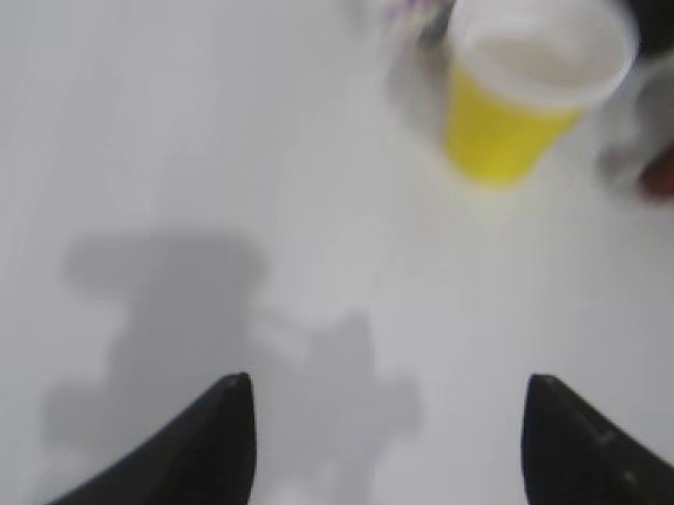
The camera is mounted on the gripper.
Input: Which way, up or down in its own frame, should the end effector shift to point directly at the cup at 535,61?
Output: Up.
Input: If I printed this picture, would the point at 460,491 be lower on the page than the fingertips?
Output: Yes.
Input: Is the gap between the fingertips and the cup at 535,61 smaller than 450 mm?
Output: Yes.
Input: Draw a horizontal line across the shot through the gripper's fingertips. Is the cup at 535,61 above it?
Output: Yes.
